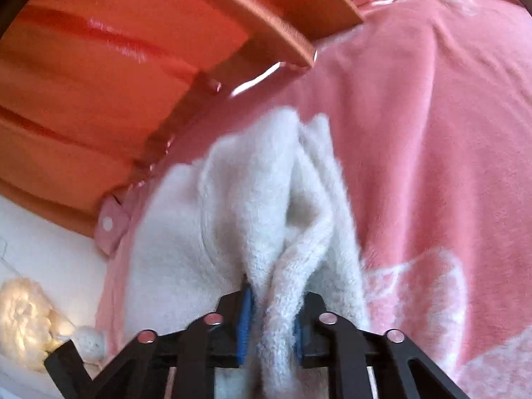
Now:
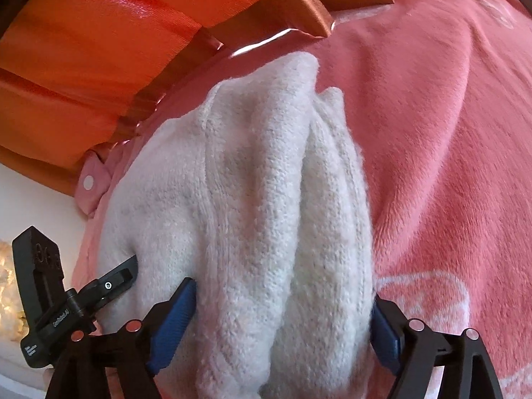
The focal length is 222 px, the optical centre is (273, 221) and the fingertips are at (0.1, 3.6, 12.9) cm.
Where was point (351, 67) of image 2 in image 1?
[333, 92]
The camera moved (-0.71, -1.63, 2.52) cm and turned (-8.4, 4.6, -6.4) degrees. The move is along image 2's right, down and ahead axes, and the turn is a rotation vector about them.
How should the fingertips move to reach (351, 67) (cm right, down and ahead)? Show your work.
Match in image 1: (333, 92)
Lens distortion: too large to triangulate
Depth by eye ≈ 16.4 cm
Right of the camera ≈ 7.4 cm
Down from the camera ≈ -14.7 cm
Offset = (right, down, depth) - fingertips = (7.4, -14.7, 16.4) - (0.1, 3.6, 12.9) = (7.3, -18.3, 3.5) cm
Would the fingertips close on that exact spot? no
